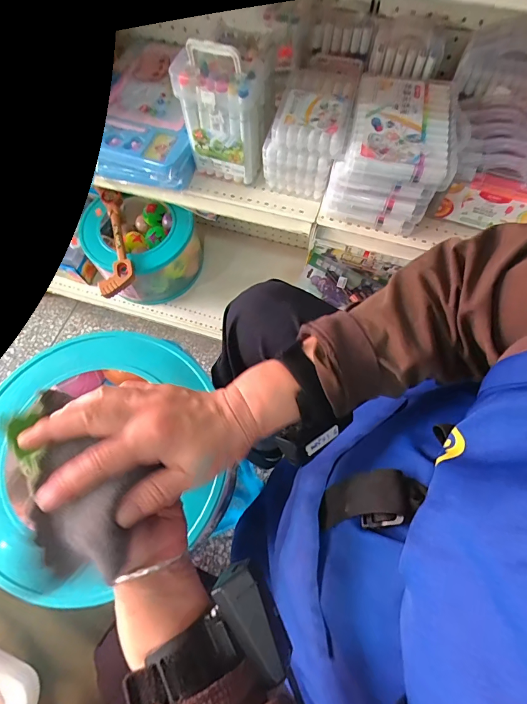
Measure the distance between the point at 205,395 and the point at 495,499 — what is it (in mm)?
200

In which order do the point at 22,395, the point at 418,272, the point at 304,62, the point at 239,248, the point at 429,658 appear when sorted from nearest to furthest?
the point at 429,658 → the point at 418,272 → the point at 22,395 → the point at 304,62 → the point at 239,248

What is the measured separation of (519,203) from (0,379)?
1.417 metres

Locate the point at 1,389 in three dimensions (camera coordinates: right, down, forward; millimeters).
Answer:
(-317, 46, 445)

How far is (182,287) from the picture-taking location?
1.102 metres

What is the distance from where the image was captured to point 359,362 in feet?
0.943

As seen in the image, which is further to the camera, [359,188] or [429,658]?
[359,188]

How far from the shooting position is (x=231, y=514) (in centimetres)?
81.1

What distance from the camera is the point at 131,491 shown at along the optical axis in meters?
0.240

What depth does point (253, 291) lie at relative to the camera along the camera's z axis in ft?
1.660

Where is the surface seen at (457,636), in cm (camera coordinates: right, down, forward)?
(8.1, 11.9, 15.4)

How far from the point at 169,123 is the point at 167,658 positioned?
731mm

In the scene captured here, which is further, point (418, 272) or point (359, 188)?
point (359, 188)

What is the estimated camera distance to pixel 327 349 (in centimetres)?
28.7

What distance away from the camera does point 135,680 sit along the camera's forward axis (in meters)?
0.226

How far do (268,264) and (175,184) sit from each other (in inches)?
23.71

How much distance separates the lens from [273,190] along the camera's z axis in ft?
2.134

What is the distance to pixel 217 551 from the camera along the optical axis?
0.931 m

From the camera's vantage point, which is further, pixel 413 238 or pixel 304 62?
pixel 304 62

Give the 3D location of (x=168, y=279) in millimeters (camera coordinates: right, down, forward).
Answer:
(-273, -209, 1055)

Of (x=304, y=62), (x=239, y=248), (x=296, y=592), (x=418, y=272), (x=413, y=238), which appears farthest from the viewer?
(x=239, y=248)

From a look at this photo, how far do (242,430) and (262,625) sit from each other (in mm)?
125

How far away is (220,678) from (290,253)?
1.097 metres
